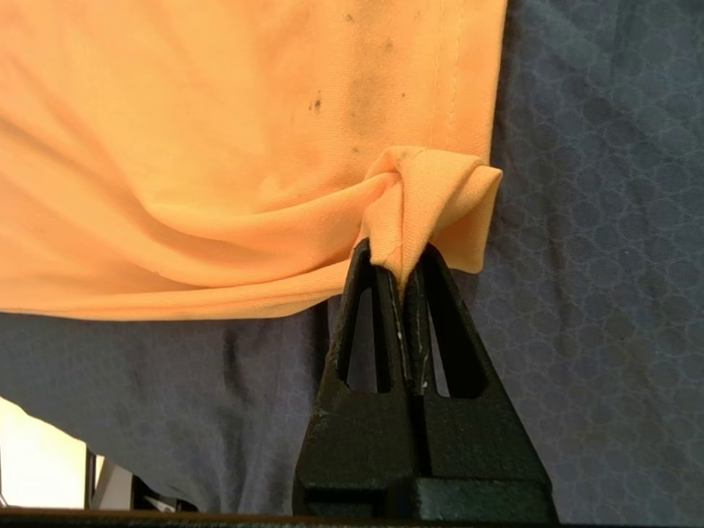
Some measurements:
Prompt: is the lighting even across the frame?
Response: No, the bottom-left corner is blown out while the gripper is quite dark.

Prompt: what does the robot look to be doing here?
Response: It's gripping an orange cloth near its corner, probably to move or fold it.

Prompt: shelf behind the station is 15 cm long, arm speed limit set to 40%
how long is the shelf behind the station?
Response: 15 cm

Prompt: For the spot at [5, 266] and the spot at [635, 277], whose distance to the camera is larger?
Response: The spot at [5, 266] lies farther out.

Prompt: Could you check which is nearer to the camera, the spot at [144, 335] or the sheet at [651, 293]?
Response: The sheet at [651, 293], by the look of it.

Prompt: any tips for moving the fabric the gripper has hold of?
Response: Lift it slowly and keep the jaws closed so the bunched corner doesn't slip out.

